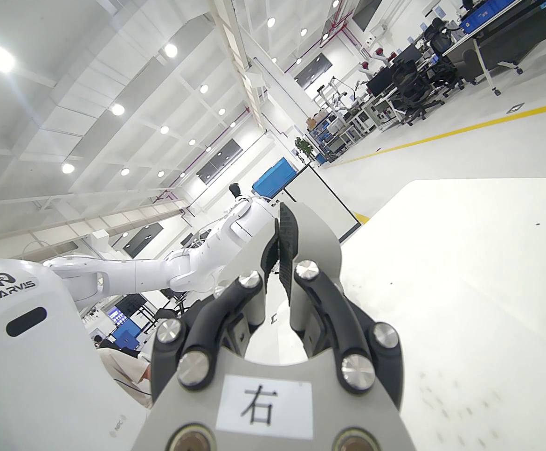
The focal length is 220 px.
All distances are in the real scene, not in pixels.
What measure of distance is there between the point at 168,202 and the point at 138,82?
3876mm

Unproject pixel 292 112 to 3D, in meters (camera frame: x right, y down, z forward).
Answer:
(0.495, -2.750, 5.327)

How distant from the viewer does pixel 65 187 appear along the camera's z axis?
13.710ft

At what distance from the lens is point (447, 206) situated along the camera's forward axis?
19.15 inches

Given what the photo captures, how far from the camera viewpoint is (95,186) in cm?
486.6

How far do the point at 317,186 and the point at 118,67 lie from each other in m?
3.514

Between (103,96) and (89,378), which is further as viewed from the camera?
(103,96)

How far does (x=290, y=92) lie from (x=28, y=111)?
192.73 inches

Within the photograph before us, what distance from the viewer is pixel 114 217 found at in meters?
5.803

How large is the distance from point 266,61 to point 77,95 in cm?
399.2

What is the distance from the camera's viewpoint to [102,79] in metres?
2.997

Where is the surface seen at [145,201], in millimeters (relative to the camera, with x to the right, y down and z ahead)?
(-3942, -728, 6687)

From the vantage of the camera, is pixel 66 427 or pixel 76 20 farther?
pixel 76 20

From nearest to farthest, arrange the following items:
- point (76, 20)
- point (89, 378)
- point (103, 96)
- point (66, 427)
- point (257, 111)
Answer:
point (66, 427) < point (89, 378) < point (76, 20) < point (103, 96) < point (257, 111)

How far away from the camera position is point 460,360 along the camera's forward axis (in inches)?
10.14

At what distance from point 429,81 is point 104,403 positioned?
473.5 cm

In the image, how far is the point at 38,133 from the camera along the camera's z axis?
288.7 centimetres

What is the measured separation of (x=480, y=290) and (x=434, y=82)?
440.3 cm

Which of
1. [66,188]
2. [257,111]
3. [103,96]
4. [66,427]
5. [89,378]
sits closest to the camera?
[66,427]

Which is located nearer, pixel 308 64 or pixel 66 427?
pixel 66 427

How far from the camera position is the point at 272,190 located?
2.358 meters

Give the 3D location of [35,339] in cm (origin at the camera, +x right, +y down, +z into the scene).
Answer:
(-37.1, 18.0, 30.6)

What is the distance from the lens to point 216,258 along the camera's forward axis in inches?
19.59
